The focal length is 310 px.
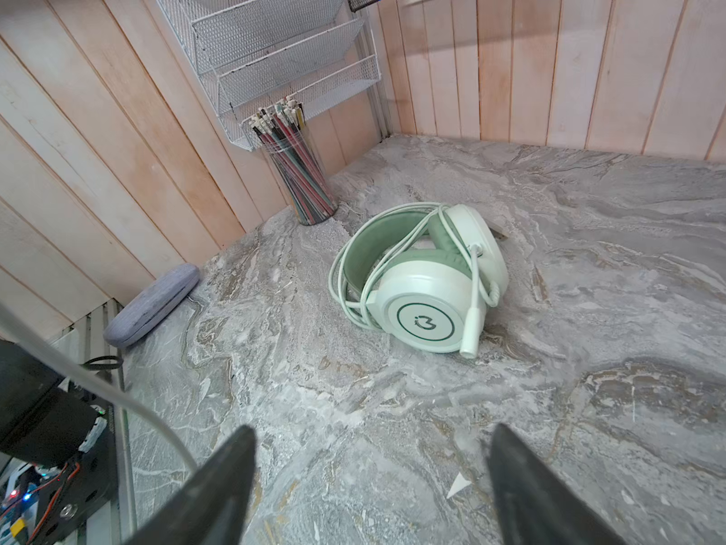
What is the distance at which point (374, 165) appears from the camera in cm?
67.7

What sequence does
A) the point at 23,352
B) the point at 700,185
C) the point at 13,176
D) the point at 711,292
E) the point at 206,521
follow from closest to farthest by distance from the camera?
the point at 206,521
the point at 711,292
the point at 23,352
the point at 700,185
the point at 13,176

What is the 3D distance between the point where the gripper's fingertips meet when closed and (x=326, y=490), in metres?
0.198

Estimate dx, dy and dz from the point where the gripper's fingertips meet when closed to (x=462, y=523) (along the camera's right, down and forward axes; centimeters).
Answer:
(6.7, 11.2, 11.5)

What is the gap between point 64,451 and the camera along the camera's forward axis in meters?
0.329

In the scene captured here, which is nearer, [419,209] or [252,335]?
[419,209]

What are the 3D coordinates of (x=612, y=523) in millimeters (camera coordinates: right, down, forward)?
(154, 144, 187)

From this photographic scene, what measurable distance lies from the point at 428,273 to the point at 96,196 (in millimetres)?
619

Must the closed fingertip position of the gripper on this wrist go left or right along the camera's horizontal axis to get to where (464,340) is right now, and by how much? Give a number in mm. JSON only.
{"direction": "right", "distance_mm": 58}

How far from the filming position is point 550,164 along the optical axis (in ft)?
1.540

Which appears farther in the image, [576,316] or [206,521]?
[576,316]

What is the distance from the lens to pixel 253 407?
33.0 cm

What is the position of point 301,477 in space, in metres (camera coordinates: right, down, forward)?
(-0.052, 0.163, 0.265)

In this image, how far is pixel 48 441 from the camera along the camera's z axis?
31.7 cm

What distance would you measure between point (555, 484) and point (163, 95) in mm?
720

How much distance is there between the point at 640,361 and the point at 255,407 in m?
0.356

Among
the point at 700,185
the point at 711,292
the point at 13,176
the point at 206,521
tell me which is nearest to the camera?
the point at 206,521

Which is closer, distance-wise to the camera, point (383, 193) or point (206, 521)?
point (206, 521)

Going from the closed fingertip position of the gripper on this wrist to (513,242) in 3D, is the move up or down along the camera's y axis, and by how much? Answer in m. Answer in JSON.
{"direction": "up", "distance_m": 0.084}

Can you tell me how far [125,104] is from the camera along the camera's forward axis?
0.530 metres

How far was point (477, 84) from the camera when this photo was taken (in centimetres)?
58.9

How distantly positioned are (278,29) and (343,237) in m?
0.388

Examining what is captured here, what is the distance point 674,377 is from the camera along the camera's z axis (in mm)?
227

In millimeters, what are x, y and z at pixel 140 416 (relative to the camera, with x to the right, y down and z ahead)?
(-260, 158, 367)

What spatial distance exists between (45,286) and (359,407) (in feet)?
2.037

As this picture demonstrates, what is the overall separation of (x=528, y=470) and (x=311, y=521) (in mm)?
231

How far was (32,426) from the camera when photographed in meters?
0.306
